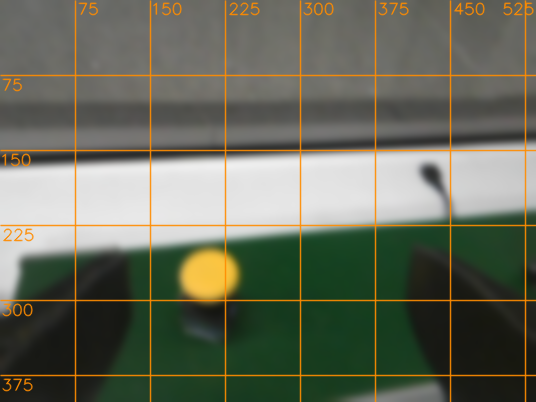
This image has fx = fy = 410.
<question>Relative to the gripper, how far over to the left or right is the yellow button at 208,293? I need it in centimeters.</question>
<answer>3.6 cm left</answer>
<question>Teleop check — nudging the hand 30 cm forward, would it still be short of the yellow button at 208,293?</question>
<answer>nope</answer>
